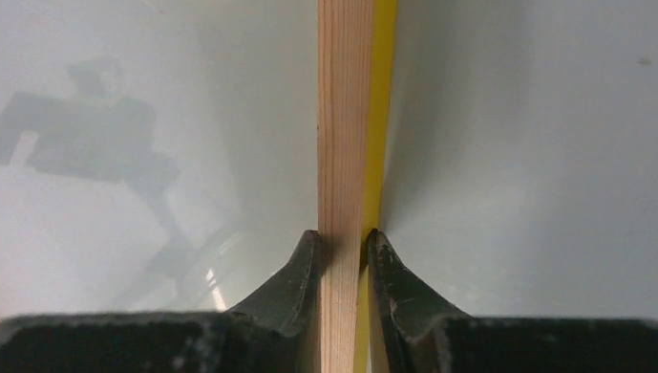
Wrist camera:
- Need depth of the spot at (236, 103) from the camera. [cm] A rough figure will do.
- 15 cm
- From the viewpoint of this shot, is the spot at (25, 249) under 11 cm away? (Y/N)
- N
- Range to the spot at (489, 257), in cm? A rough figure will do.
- 14 cm
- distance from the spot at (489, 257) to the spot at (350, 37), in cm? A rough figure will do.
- 8 cm
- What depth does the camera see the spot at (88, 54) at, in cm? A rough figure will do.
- 16 cm
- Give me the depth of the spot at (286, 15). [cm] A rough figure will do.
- 12 cm
